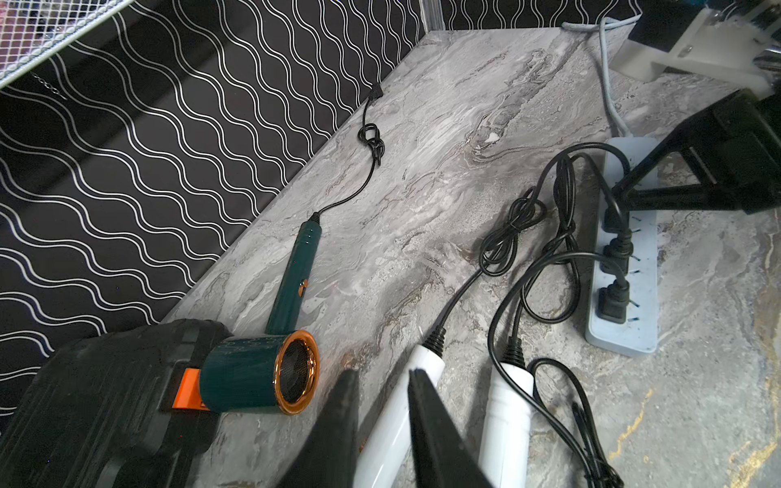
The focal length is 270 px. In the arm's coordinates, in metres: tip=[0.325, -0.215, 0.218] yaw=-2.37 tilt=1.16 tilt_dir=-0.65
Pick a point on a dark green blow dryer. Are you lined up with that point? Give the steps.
Dark green blow dryer: at (253, 376)
Spot straight below the gripper: (460, 429)
Gap right in the image ≈ -0.182 m
Gap up in the image ≈ 0.040 m
Image right, in the arm's axes = (cos(yaw), sin(yaw)) = (cos(-2.37), sin(-2.37)) = (-0.717, -0.697)
Image up, in the arm's axes = (-sin(yaw), cos(yaw)) = (0.697, -0.717)
Move = gap right × image right + gap up × image up = -0.182 × (-0.717, -0.697) + 0.040 × (0.697, -0.717) = (0.158, 0.098) m
Target = tip + move = (0.325, -0.215) + (0.158, 0.098) = (0.483, -0.117) m
Distance to move = √(0.158² + 0.098²) = 0.186 m
Lined up (within 0.02 m)? 0.186 ≥ 0.02, so no
